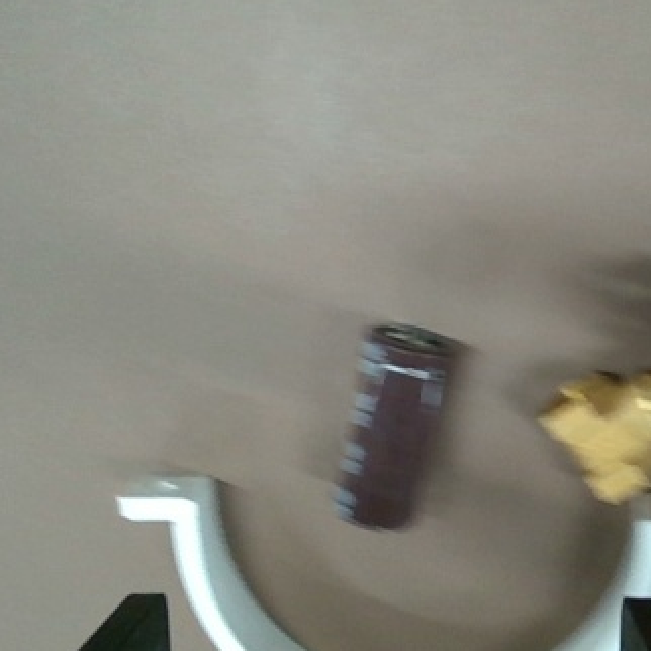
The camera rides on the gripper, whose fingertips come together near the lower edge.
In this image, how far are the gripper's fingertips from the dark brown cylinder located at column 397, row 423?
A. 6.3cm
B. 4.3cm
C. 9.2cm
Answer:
C
